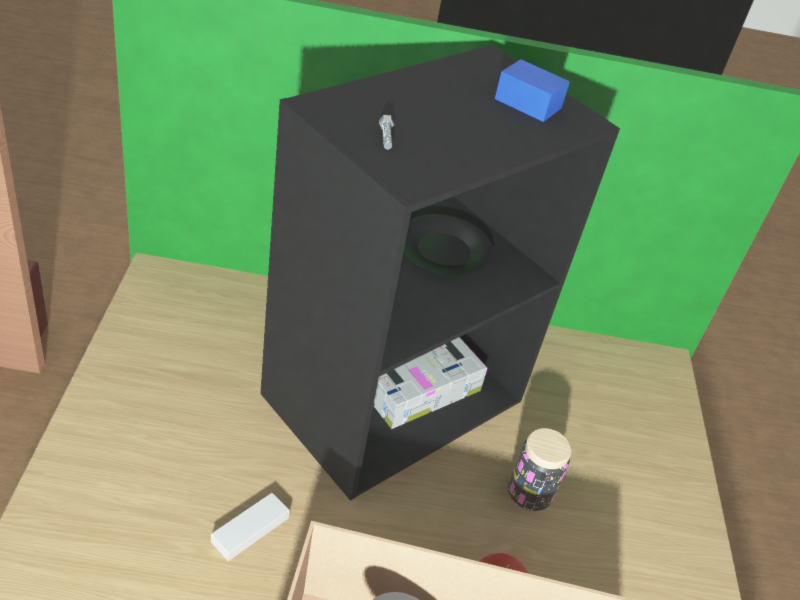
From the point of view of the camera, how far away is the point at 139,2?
1.351m

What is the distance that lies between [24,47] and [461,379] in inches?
124.19

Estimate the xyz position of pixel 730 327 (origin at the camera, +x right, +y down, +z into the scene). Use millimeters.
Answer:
(1166, 97, 3143)

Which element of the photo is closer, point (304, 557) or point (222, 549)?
point (304, 557)

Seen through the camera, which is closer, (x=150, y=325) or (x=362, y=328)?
(x=362, y=328)

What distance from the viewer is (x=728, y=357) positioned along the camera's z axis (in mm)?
3024

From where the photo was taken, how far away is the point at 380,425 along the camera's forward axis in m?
1.450

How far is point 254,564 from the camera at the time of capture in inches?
49.02

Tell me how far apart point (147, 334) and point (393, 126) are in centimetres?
66.8

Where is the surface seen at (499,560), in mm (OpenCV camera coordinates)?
(136, 357, 1221)

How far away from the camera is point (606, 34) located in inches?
93.89

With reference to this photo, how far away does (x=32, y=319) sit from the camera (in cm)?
240.3

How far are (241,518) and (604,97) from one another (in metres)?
0.836

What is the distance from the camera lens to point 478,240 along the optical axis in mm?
1385

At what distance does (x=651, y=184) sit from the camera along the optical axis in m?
1.478

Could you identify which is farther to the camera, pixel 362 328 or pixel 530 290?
pixel 530 290

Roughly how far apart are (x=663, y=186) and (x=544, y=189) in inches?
10.98

